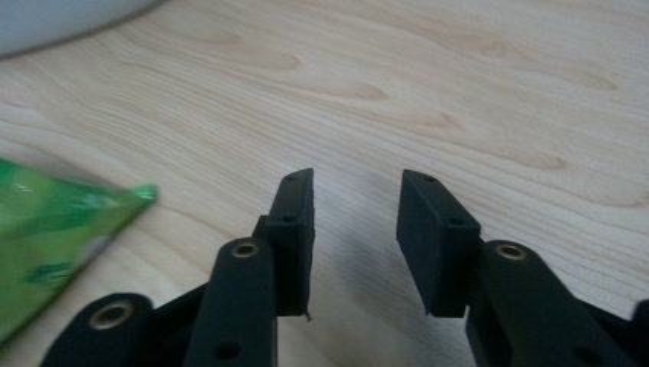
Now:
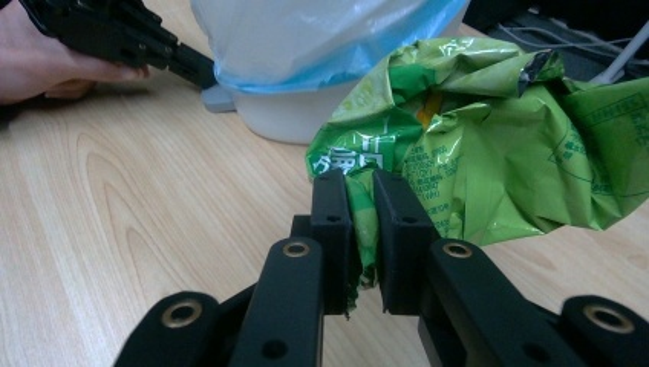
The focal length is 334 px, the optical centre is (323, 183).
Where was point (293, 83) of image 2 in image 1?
out of view
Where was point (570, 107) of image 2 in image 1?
out of view
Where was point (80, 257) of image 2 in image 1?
out of view
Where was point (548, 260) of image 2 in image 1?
[376, 88]
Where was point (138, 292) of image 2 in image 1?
out of view
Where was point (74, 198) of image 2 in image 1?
out of view
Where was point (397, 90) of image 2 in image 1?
out of view
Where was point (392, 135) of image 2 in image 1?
out of view
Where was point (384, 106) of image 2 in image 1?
out of view
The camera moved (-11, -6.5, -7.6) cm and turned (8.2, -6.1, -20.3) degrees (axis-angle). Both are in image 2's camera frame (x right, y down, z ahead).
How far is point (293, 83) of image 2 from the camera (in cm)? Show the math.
In image 1: out of view, so can't triangulate
Depth ≈ 22.4 cm
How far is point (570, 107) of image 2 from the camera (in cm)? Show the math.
In image 1: out of view, so can't triangulate
Depth ≈ 10.9 cm
